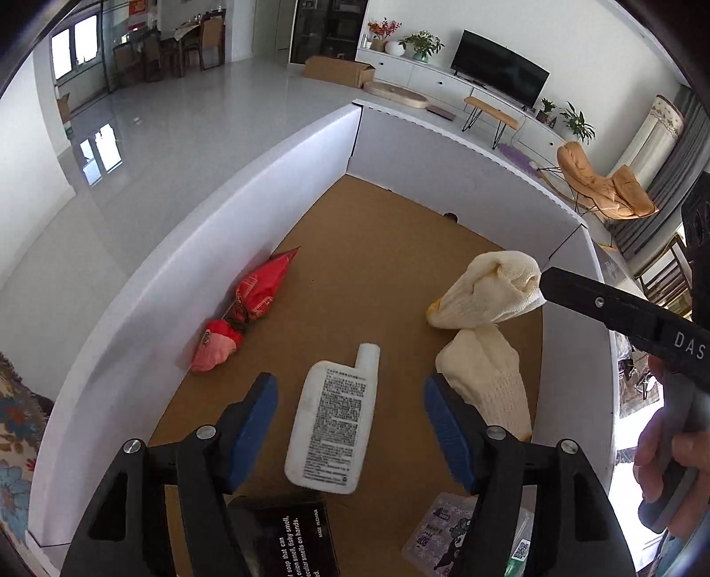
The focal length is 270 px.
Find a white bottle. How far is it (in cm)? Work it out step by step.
Pixel: (333, 422)
Opposite edges: (297, 406), (372, 423)
Span in pixels = √((372 - 297)² + (423 - 406)²) = 77 px
Physical span ≈ 4.6 cm
Distance from the camera = focal length × physical span / span in pixels = 270 × 4.6 / 77 = 16.1 cm
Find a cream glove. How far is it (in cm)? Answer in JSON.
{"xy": [488, 289], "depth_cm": 15.6}
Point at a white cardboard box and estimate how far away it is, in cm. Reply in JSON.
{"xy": [187, 249], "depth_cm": 12.9}
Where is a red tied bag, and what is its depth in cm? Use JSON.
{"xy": [240, 324], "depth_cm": 18.2}
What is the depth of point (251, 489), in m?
0.139
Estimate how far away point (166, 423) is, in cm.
14.7
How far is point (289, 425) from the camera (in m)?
0.165
